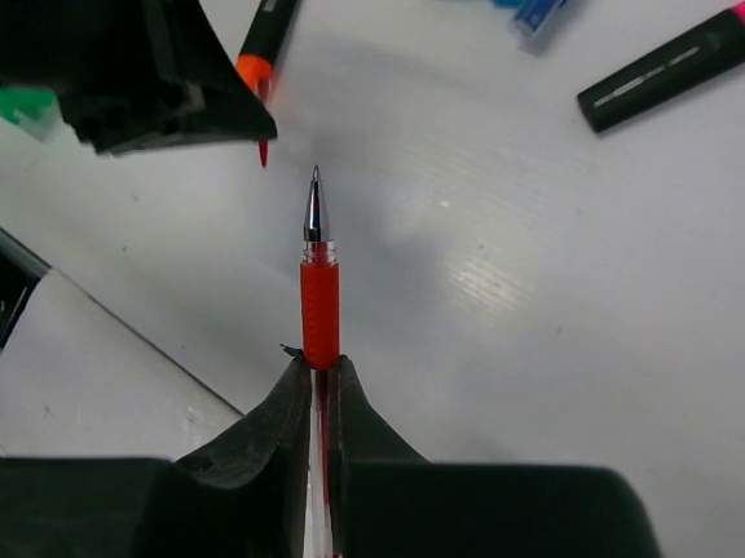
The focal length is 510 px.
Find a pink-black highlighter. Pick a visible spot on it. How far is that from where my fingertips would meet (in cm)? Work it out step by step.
Where the fingertips would meet: pixel (322, 371), depth ≈ 14.9 cm
Pink-black highlighter: pixel (709, 51), depth ≈ 23.5 cm
Forward = object depth - fingertip depth = 23.5 - 14.9 = 8.6 cm
Right of the fingertips ≈ 17.8 cm
Down from the fingertips ≈ -13.9 cm
Distance = √(forward² + right² + down²) = √(8.6² + 17.8² + (-13.9)²) = 24.2 cm
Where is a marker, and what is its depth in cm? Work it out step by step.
Pixel: (263, 45)
Edges: (245, 39), (281, 51)
Size in the image = √((281 - 245)² + (51 - 39)²) = 38 px
Actual size ≈ 2.6 cm
Depth = focal length · actual size / size in the image = 510 · 2.6 / 38 = 34.9 cm
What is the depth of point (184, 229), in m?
0.36
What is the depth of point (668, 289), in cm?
24.2
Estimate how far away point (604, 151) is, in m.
0.26
